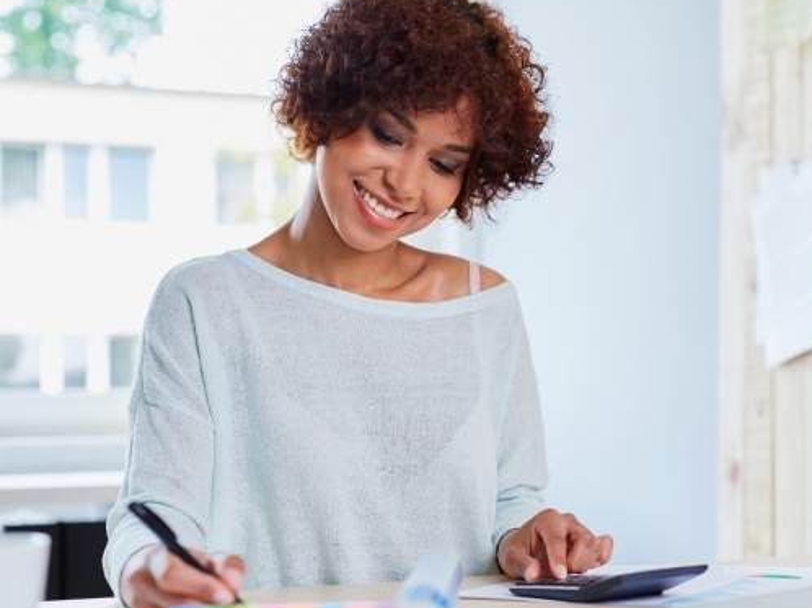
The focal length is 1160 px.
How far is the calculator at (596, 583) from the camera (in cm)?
94.3
